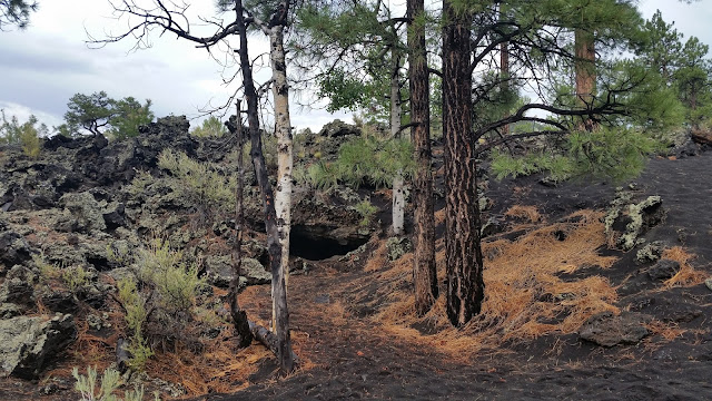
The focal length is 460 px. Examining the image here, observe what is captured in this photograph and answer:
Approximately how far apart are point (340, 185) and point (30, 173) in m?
11.2

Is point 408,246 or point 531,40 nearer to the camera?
point 531,40

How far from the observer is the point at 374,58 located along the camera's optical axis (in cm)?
758

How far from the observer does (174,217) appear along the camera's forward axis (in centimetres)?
1343

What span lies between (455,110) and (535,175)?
7.30 meters

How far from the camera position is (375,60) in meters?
7.68

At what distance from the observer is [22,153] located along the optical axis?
18734 mm

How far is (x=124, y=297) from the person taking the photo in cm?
566

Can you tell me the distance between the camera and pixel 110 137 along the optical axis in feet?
78.4

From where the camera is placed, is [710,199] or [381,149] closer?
[381,149]

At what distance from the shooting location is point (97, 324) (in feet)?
19.9

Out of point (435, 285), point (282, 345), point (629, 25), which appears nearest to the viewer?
point (282, 345)

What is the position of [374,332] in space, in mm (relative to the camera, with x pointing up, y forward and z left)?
(-1970, 6824, -274)

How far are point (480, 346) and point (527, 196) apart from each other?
6691mm

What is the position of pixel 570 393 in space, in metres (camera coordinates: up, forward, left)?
(-1.74, 4.11, -1.93)

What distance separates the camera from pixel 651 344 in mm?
4934

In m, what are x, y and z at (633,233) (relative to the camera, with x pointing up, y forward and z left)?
(-0.52, 7.28, -4.42)

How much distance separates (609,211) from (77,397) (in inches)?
348

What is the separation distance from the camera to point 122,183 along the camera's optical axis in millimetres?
16516

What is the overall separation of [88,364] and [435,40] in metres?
6.55

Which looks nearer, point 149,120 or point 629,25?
point 629,25

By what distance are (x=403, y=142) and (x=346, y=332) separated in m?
2.93

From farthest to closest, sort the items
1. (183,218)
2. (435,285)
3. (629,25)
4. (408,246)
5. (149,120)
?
(149,120) → (183,218) → (408,246) → (435,285) → (629,25)
